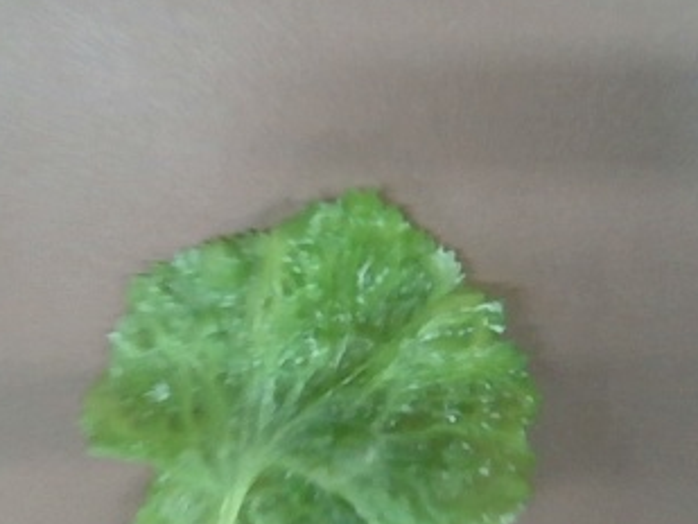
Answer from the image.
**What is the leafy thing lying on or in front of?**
A plain brownish-grey surface

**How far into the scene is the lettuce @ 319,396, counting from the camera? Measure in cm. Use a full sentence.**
The lettuce @ 319,396 has a depth from the camera of 25.1 cm.

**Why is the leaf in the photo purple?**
It isn't purple; it's green.

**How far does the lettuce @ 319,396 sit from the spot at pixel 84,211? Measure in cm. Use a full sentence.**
The 3D distance between the spot at pixel 84,211 and the lettuce @ 319,396 comes to 8.8 cm.

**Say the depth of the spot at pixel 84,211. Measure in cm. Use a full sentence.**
The image puts the spot at pixel 84,211 at a depth of 25.6 cm.

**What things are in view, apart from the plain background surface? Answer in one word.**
Leaf

